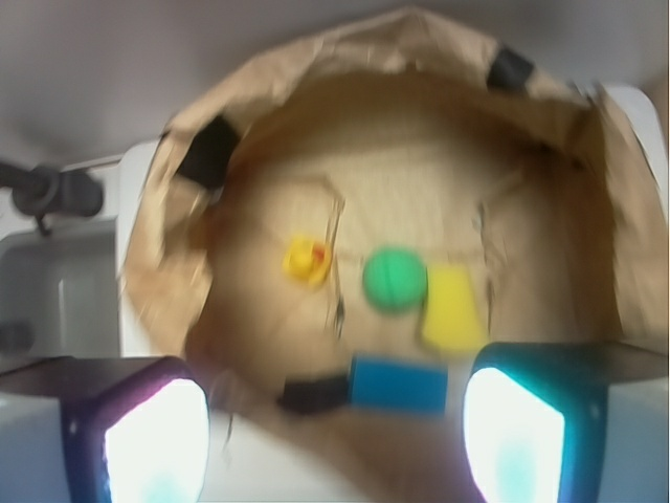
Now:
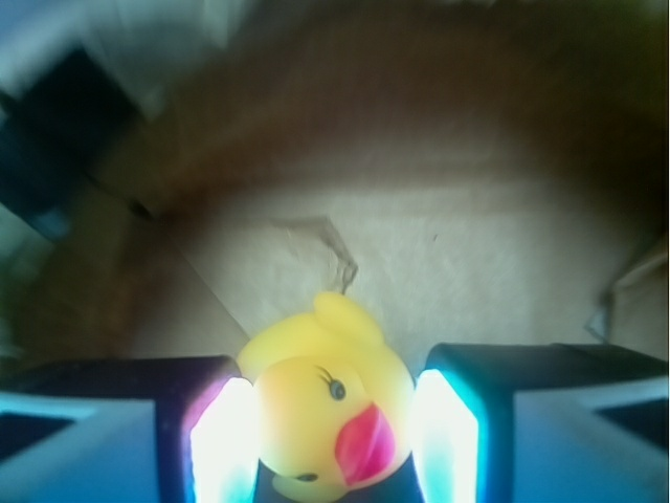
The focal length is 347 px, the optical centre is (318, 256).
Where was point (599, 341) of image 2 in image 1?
[478, 232]
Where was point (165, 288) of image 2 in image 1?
[230, 226]
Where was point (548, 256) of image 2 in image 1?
[451, 185]
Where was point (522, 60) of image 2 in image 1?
[427, 81]
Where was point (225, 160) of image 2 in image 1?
[261, 144]
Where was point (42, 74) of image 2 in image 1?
[205, 127]
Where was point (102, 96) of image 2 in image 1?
[228, 133]
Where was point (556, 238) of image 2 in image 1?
[455, 174]
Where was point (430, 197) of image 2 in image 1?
[384, 156]
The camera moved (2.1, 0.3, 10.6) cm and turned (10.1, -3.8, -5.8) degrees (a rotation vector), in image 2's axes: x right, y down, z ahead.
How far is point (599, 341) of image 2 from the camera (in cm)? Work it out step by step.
Match in image 1: (478, 232)
Lens distortion: too large to triangulate
Depth ≈ 12.0 cm
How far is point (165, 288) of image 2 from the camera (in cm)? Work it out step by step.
Match in image 1: (230, 226)
Lens distortion: small
With the camera's turn undone = (230, 226) rotated by (-10.1, 3.8, 5.8) degrees = (255, 280)
Parallax in x = 255 - 165 = 90 px
Pixels from centre = 255 - 318 = -63 px
Depth = (focal length · move right - pixels from centre · move ahead) / parallax = (347 · 2.1 - (-63) · 10.6) / 90 = (728.7 - (-667.8)) / 90 = 1396.5 / 90 = 15.5 cm
